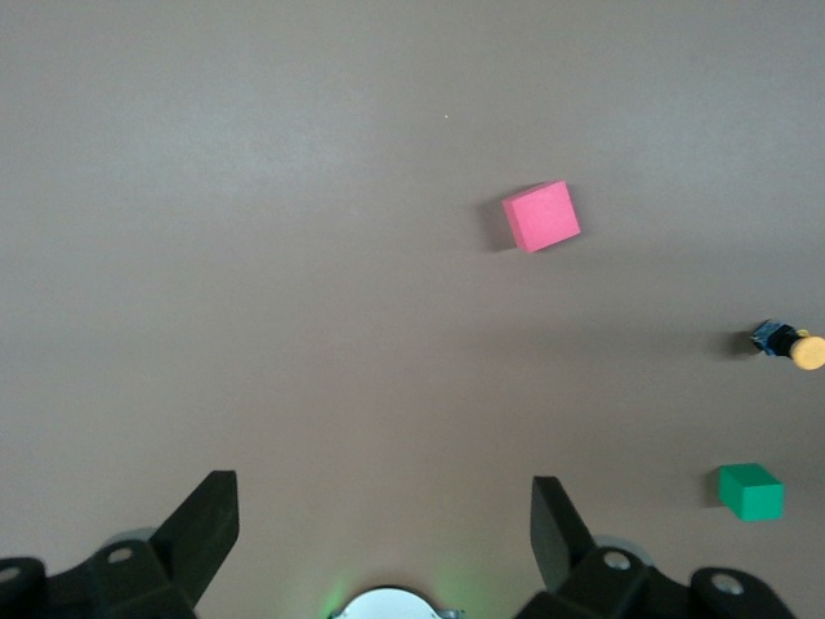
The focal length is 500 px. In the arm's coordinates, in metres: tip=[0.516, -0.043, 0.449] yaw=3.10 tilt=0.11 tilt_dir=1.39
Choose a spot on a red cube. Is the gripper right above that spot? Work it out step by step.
Red cube: pixel (543, 214)
Going straight down, the gripper lands at: (413, 292)
Gap right in the image ≈ 0.139 m
Gap up in the image ≈ 0.091 m
Image right, in the arm's axes = (cos(yaw), sin(yaw)) = (cos(3.10), sin(3.10)) = (-0.999, 0.042)
Image up, in the arm's axes = (-sin(yaw), cos(yaw)) = (-0.042, -0.999)
Move = gap right · image right + gap up · image up = 0.139 · (-0.999, 0.042) + 0.091 · (-0.042, -0.999) = (-0.143, -0.085) m
Target = tip + move = (0.516, -0.043) + (-0.143, -0.085) = (0.373, -0.128) m
Length of the move = √((-0.143)² + (-0.085)²) = 0.166 m
Lined up (within 0.02 m)? 0.166 ≥ 0.02, so no
